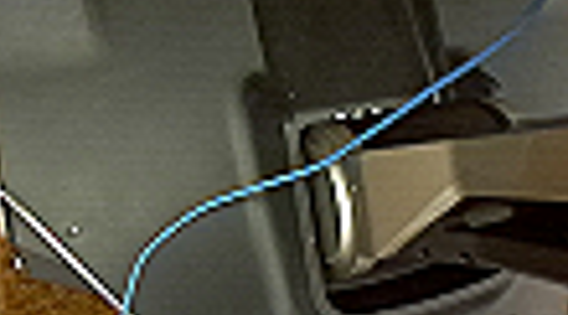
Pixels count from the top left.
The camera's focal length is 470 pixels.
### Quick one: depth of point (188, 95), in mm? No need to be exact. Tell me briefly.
411 millimetres from the camera.

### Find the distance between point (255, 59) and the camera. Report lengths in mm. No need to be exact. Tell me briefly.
Roughly 424 millimetres.

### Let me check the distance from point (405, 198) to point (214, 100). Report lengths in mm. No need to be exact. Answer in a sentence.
It comes to 197 millimetres.

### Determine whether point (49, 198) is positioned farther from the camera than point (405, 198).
Yes.

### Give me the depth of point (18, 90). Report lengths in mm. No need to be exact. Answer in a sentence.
It's 382 millimetres away.

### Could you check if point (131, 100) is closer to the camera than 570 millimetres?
Yes.

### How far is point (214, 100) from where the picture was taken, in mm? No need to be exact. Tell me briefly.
Looks like 414 millimetres.

